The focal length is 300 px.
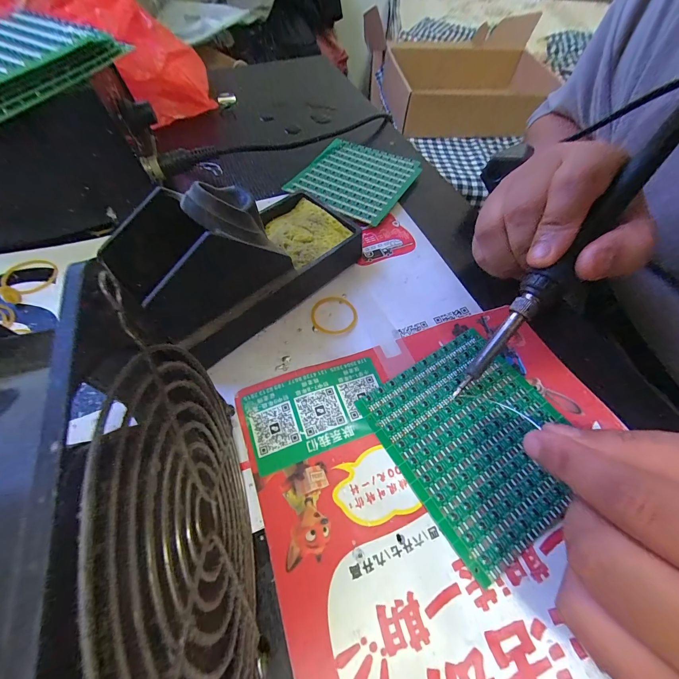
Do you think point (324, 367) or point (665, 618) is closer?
point (665, 618)

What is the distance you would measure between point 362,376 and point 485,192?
1.896 ft

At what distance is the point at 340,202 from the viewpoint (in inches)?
10.35

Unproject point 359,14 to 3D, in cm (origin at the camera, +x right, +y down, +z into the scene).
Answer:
(9.5, -150.2, 141.0)

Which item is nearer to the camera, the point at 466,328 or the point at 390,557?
the point at 390,557

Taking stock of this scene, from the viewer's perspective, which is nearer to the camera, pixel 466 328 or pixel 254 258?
pixel 254 258

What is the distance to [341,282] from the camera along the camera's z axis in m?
0.228

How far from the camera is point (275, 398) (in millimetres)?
174

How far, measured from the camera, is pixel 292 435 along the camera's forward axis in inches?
6.52

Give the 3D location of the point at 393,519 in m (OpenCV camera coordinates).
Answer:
(0.026, 0.087, 0.147)

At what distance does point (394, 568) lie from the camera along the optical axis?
0.135m

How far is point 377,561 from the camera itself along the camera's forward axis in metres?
0.136

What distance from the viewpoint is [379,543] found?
141 millimetres

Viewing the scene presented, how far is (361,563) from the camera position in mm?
136

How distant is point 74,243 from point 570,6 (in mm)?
1910

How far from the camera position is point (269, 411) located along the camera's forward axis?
0.562 feet

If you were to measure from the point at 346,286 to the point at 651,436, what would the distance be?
0.176 m

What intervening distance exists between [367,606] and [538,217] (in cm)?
20.2

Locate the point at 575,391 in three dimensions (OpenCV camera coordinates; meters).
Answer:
(0.142, 0.031, 0.183)

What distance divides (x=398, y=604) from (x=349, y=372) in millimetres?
110

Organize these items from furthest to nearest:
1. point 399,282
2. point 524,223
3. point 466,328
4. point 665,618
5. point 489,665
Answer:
point 399,282 > point 466,328 > point 524,223 > point 489,665 > point 665,618

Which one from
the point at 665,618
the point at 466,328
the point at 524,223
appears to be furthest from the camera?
the point at 466,328

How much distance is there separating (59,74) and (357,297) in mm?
216
